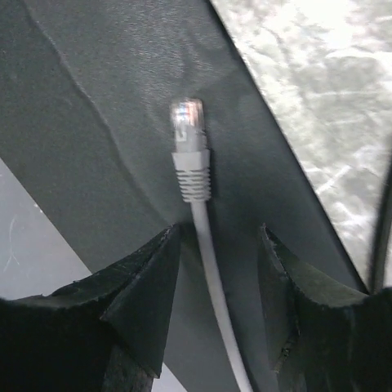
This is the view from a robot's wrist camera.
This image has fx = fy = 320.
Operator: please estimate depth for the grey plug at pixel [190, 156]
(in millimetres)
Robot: 138mm
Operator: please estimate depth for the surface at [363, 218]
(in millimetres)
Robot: 140mm
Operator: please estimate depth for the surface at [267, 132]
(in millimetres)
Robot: 136mm
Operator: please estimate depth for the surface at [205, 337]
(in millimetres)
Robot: 176mm
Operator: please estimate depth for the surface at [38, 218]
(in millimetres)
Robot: 170mm
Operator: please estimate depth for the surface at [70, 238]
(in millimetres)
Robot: 170mm
